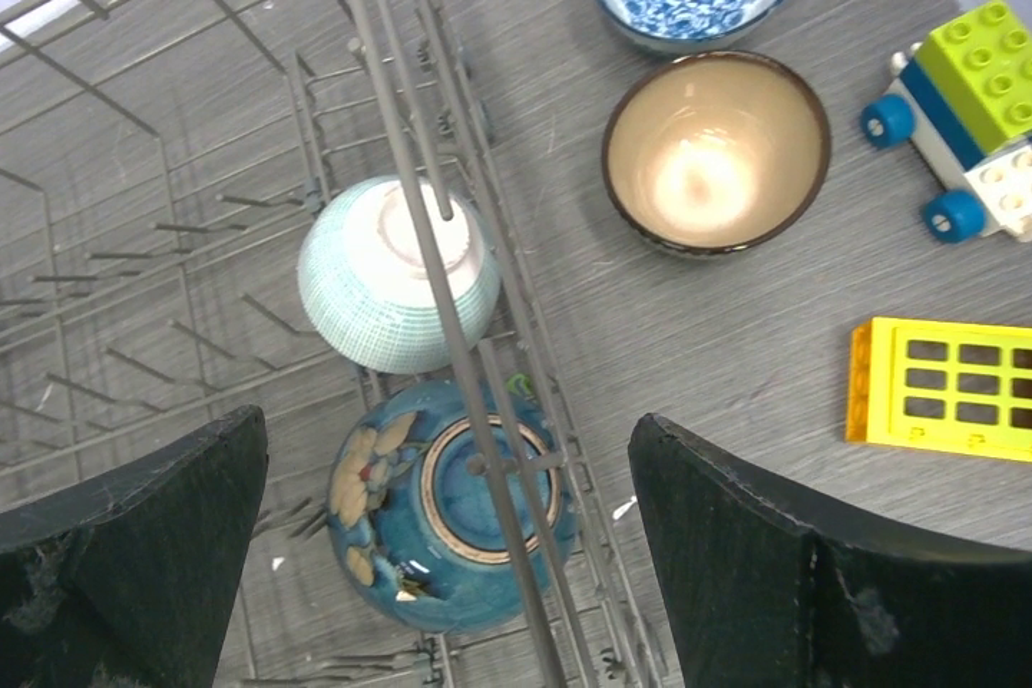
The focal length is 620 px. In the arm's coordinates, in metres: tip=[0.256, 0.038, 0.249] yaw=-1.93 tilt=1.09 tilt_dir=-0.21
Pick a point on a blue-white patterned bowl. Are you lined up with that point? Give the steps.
Blue-white patterned bowl: pixel (363, 278)
Spot straight below the gripper: (521, 444)
Error right in the picture ≈ -0.079 m
Error up in the picture ≈ 0.080 m
Picture right, in the arm's axes = (cos(yaw), sin(yaw)) = (cos(-1.93), sin(-1.93)) = (-0.352, -0.936)
Picture up, in the arm's axes = (-sin(yaw), cos(yaw)) = (0.936, -0.352)
Move = error right · picture right + error up · picture up = -0.079 · (-0.352, -0.936) + 0.080 · (0.936, -0.352) = (0.103, 0.046) m
Target = tip + move = (0.256, 0.038) + (0.103, 0.046) = (0.359, 0.084) m
Length of the move = √(0.103² + 0.046²) = 0.113 m
Lined up (within 0.02 m)? 0.113 ≥ 0.02, so no
